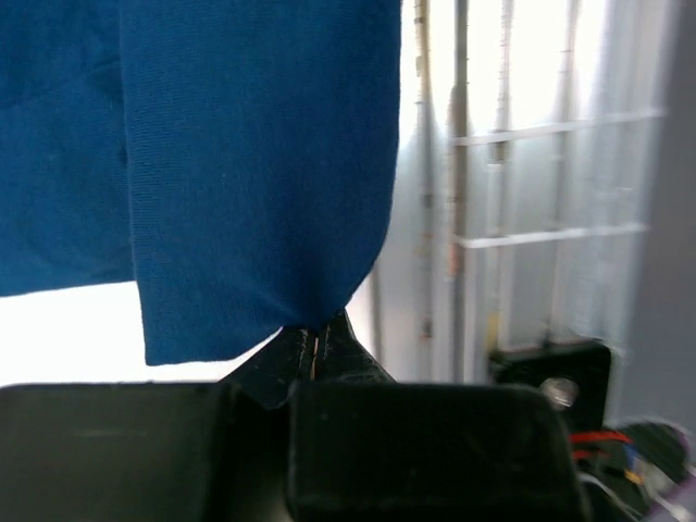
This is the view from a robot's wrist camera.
depth from camera for the spot at pixel (581, 235)
Answer: From where the picture was taken, the spot at pixel (581, 235) is about 8.2 inches away.
For this image, determine the depth of the spot at pixel (579, 430).
Answer: The camera sees the spot at pixel (579, 430) at a depth of 9.7 inches.
At what distance from the camera does the spot at pixel (342, 88) appear?
Answer: Seen from the camera, the spot at pixel (342, 88) lies at a depth of 4.8 inches.
Pick the nearer of the spot at pixel (328, 110) and the spot at pixel (600, 160).
Answer: Between the spot at pixel (328, 110) and the spot at pixel (600, 160), the one that comes first in depth is the spot at pixel (328, 110).
What is the depth value of the spot at pixel (351, 235)?
Answer: The z-distance from the camera to the spot at pixel (351, 235) is 5.2 inches.
what depth is the spot at pixel (518, 152) at
Answer: From the look of it, the spot at pixel (518, 152) is 7.6 inches from the camera.
